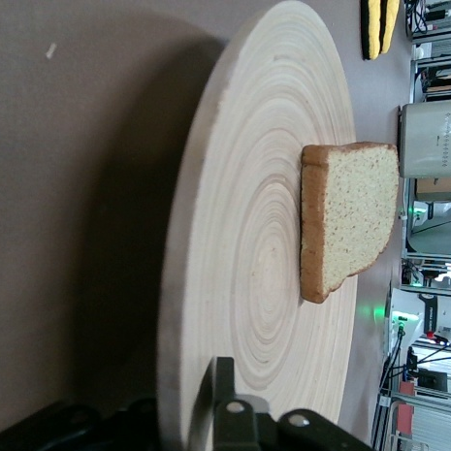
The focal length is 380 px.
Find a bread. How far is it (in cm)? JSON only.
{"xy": [350, 181], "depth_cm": 27.8}
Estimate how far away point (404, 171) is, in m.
1.25
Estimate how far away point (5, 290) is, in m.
0.10
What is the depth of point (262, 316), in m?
0.22
